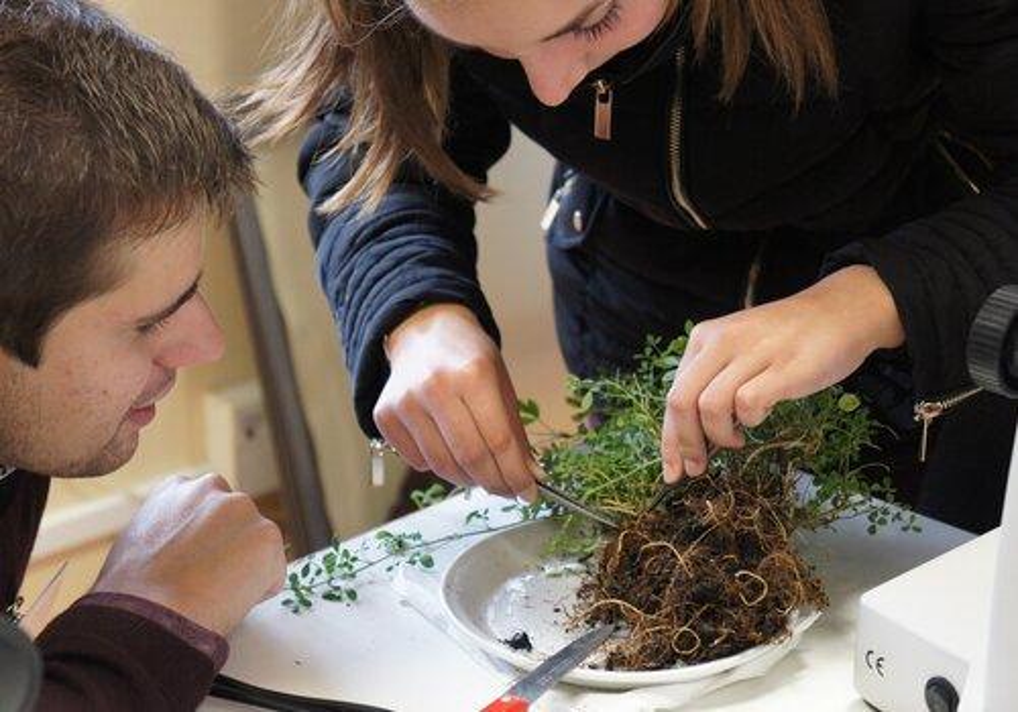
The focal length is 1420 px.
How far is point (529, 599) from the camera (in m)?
1.035
